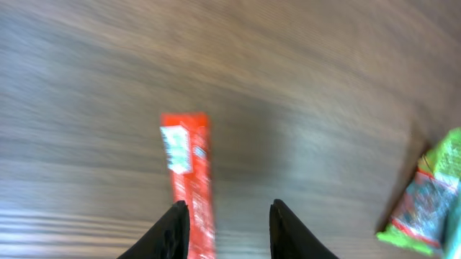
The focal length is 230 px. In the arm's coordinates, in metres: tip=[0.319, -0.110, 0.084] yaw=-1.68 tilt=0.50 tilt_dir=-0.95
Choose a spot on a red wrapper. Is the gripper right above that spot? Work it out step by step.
Red wrapper: pixel (184, 129)
Spot straight below the gripper: (183, 157)
Gap right in the picture ≈ 0.002 m
Gap up in the picture ≈ 0.022 m
Picture right, in the arm's axes = (cos(yaw), sin(yaw)) = (cos(-1.68), sin(-1.68)) = (-0.109, -0.994)
Picture up, in the arm's axes = (-sin(yaw), cos(yaw)) = (0.994, -0.109)
Move = gap right × picture right + gap up × picture up = 0.002 × (-0.109, -0.994) + 0.022 × (0.994, -0.109) = (0.022, -0.004) m
Goal = tip + move = (0.319, -0.110) + (0.022, -0.004) = (0.341, -0.114) m
Length of the move = √(0.022² + (-0.004)²) = 0.022 m
Lined up (within 0.02 m)? 0.022 ≥ 0.02, so no
